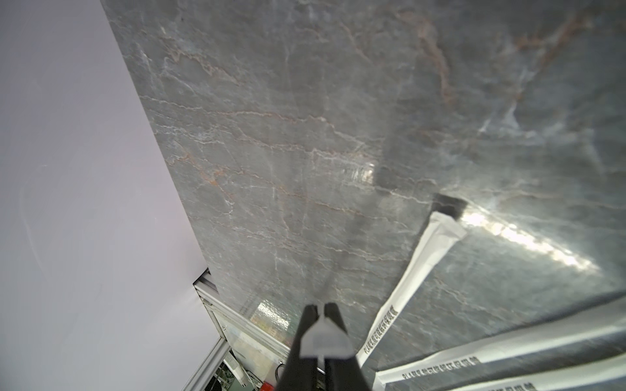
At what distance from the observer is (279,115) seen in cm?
11.0

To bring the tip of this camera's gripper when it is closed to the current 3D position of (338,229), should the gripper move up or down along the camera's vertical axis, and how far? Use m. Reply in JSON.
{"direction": "up", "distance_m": 0.029}

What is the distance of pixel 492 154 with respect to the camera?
7.8 cm

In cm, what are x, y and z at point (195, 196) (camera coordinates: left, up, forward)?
(11.2, -0.4, 20.4)

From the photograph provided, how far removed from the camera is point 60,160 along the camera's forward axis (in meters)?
0.182

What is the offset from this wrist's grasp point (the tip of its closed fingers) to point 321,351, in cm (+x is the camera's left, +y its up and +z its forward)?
(-0.2, 0.5, -2.8)

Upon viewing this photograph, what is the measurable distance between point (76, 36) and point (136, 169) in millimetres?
114

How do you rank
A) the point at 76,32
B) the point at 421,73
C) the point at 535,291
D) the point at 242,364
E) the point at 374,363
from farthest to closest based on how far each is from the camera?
the point at 242,364 > the point at 374,363 > the point at 76,32 > the point at 535,291 > the point at 421,73

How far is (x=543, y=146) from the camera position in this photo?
0.071 metres

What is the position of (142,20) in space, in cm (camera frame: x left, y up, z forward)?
(9.3, 8.6, 11.7)

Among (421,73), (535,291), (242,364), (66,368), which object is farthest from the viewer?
(242,364)

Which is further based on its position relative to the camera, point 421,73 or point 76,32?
point 76,32

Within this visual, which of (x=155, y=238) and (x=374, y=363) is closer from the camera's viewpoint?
(x=374, y=363)

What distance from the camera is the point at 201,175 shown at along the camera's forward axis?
17.7cm

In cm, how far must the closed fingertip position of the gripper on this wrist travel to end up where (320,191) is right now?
6.0

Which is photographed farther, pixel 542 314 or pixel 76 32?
pixel 76 32

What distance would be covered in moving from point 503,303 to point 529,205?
0.058 meters

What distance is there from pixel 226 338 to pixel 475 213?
0.686 meters

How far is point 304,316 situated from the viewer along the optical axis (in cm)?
8.5

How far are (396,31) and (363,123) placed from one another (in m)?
0.032

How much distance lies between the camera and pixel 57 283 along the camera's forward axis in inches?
8.53

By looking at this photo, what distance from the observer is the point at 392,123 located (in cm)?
8.8

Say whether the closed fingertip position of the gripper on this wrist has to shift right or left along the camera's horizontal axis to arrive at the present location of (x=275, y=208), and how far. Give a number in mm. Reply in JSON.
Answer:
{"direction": "left", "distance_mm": 28}

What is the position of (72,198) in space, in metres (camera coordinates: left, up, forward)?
(0.221, -0.005, 0.200)

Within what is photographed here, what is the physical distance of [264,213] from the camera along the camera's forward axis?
166 mm

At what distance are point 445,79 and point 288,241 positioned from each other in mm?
139
